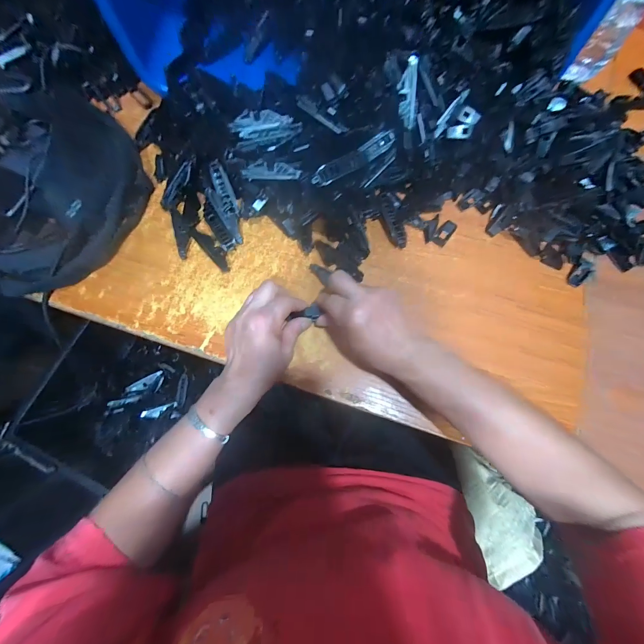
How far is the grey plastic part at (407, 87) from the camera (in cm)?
37.5
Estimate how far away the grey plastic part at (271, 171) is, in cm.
36.2
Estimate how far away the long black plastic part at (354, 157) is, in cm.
35.6
